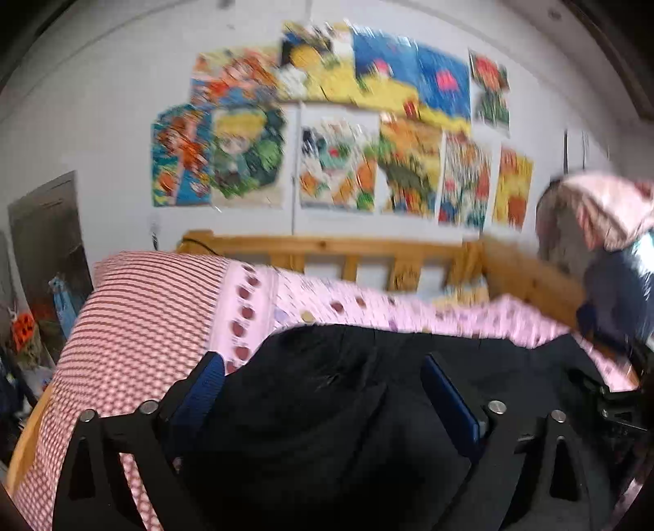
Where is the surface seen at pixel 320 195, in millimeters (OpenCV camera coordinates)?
(-11, -306, 858)

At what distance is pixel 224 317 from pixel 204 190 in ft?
2.373

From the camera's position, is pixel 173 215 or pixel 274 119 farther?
pixel 173 215

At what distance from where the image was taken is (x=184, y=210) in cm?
83.5

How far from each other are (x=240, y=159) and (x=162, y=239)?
0.461m

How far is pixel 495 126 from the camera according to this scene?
0.755m

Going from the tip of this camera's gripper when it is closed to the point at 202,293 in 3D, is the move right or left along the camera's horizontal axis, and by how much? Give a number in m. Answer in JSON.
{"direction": "left", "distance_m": 0.149}

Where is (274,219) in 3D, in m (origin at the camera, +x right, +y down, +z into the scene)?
(-0.175, -0.226, 0.879)

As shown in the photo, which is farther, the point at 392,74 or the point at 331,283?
the point at 392,74

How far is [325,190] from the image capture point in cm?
85.0

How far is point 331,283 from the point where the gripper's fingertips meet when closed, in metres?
0.276

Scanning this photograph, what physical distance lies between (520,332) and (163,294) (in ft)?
2.087

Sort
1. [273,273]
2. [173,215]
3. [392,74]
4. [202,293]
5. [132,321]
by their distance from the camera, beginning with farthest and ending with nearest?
[173,215] → [392,74] → [273,273] → [202,293] → [132,321]

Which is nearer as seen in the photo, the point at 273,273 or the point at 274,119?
the point at 273,273

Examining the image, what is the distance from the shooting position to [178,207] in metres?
0.827

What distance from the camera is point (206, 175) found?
0.788 m

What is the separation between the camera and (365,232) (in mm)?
925

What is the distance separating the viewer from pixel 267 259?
891mm

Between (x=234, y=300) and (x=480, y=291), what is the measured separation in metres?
0.863

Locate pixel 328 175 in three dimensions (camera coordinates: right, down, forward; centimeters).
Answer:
(1.8, -37.4, 82.8)

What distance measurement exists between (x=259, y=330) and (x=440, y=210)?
89.6cm

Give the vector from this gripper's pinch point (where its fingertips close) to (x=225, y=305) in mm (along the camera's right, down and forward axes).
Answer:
(-120, -6, 163)

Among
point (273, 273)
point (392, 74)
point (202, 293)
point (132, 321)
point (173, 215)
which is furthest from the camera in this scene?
point (173, 215)

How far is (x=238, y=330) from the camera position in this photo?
0.283 meters

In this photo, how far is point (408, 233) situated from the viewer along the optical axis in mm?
940

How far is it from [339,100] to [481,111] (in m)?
0.627

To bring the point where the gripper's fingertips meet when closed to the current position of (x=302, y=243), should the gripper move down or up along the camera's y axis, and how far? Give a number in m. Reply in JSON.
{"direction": "up", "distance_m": 0.167}
